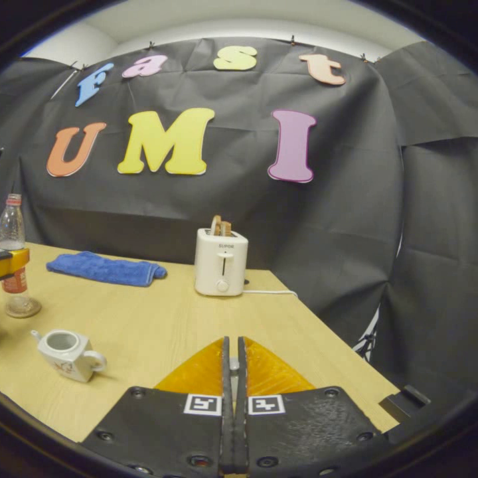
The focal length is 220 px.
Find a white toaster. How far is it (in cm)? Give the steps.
Position in the image: (222, 268)
Opposite edges: (194, 260), (245, 265)
Size in pixels = sqrt((245 - 194)**2 + (265 - 260)**2) = 51 px
Real size ~ 12.5 cm
Depth = focal length * real size / size in pixels = 220 * 12.5 / 51 = 53.9 cm
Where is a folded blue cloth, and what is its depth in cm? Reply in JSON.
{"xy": [105, 268], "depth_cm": 56.4}
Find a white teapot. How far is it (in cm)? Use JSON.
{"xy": [64, 352], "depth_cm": 15.8}
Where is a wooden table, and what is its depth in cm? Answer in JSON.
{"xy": [155, 325], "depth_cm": 36.1}
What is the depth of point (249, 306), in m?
0.49
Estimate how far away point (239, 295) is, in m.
0.56
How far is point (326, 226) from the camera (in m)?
0.69
